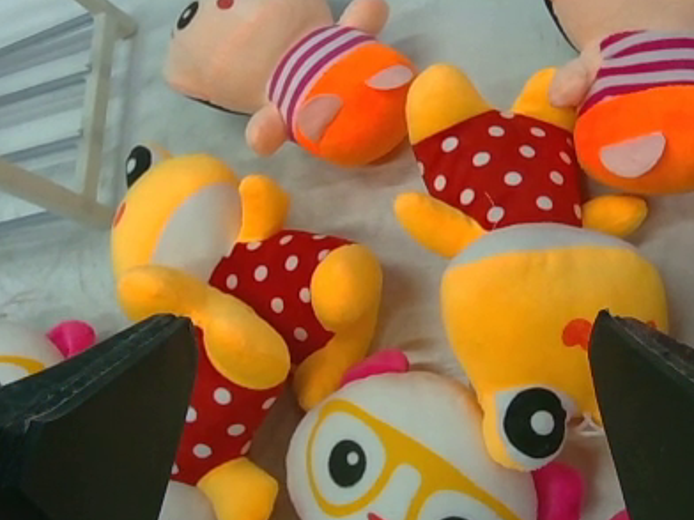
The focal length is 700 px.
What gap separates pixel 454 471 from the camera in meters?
0.290

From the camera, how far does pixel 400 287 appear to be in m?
0.417

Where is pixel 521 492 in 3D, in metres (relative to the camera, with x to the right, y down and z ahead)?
(0.075, 0.099, 0.297)

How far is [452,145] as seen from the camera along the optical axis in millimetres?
350

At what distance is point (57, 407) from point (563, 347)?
225 mm

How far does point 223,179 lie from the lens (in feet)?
1.344

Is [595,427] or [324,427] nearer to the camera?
[595,427]

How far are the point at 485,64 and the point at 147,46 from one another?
29.3 cm

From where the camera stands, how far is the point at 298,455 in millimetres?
336

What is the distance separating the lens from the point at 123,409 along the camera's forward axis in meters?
0.120

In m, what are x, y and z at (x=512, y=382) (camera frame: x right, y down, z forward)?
(0.069, 0.051, 0.290)

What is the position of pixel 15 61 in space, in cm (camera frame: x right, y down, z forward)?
(-29.9, -18.0, 64.0)

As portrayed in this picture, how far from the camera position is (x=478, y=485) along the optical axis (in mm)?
289

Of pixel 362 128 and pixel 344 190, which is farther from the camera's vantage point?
pixel 344 190

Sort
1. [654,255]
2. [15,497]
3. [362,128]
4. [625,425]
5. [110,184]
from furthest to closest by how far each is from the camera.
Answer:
[110,184] → [362,128] → [654,255] → [625,425] → [15,497]

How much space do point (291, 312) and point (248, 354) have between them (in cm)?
5.5

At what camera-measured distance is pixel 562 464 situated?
12.64 inches

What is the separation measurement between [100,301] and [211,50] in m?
0.205

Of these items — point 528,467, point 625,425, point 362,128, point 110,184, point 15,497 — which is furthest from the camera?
point 110,184

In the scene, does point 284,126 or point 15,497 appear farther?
point 284,126

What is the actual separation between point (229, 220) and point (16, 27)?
0.402m

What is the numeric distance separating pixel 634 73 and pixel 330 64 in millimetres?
168

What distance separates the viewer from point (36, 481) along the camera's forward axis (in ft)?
0.303
